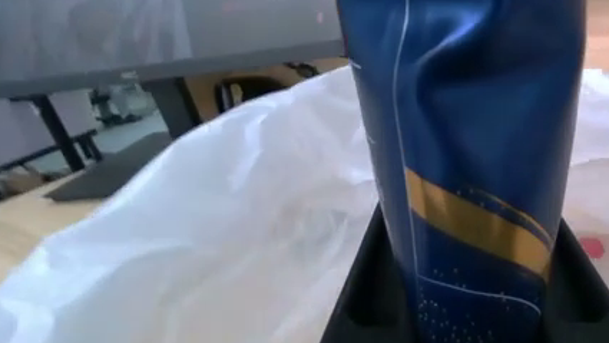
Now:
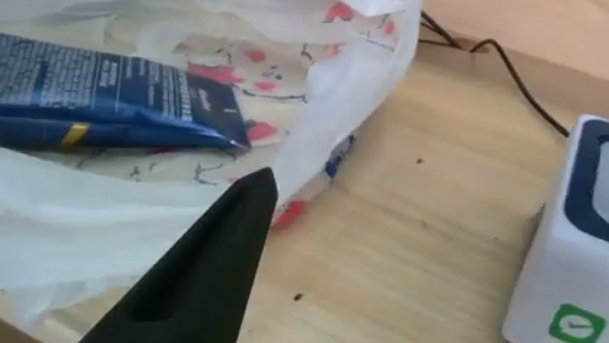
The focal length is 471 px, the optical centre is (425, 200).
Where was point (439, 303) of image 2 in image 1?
out of view
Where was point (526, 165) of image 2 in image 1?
out of view
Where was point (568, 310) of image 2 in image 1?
out of view
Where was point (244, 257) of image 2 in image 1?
on the gripper
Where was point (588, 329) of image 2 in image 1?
out of view
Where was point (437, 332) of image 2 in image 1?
out of view
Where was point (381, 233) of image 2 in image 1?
out of view
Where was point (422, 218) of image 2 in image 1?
out of view
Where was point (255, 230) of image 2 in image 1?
on the gripper
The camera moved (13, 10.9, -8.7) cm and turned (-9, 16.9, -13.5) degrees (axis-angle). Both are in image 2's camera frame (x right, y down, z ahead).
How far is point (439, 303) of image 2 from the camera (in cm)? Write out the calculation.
Same point in image 1: out of view, so can't triangulate
Depth ≈ 21.8 cm
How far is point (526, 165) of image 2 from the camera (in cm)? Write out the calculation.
Same point in image 1: out of view, so can't triangulate
Depth ≈ 33.5 cm
